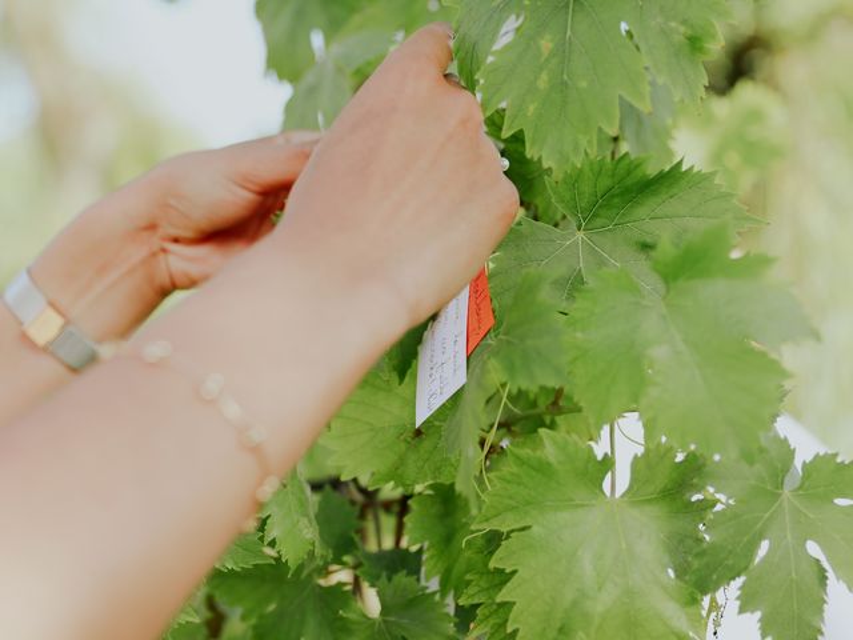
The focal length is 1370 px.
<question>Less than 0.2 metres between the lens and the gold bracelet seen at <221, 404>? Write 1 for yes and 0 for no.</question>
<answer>0</answer>
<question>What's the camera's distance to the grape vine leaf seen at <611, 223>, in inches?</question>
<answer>The grape vine leaf seen at <611, 223> sits about 22 inches away.</answer>
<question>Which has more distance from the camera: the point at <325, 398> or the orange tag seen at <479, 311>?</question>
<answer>The orange tag seen at <479, 311> is further away.</answer>
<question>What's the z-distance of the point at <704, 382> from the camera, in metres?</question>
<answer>The camera is 0.46 metres from the point at <704, 382>.</answer>
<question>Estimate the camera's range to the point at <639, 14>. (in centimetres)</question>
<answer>About 54 centimetres.</answer>
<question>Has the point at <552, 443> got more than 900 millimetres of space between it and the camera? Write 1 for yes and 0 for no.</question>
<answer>0</answer>
